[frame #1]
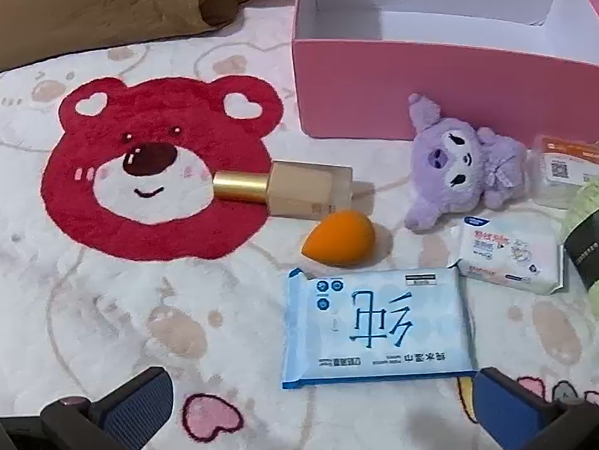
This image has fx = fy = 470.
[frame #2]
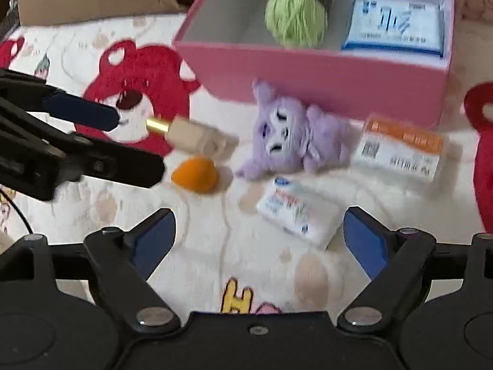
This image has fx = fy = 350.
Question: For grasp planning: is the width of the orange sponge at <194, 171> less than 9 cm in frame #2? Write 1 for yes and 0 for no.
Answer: 1

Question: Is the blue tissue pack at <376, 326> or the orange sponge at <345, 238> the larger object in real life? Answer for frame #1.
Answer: the blue tissue pack

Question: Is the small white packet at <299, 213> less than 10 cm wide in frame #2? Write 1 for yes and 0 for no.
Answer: 1

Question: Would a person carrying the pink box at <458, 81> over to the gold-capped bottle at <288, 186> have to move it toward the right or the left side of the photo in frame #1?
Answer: left

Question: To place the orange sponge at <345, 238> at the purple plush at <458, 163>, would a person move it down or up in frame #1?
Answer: up

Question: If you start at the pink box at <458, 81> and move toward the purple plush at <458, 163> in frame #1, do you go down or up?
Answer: down

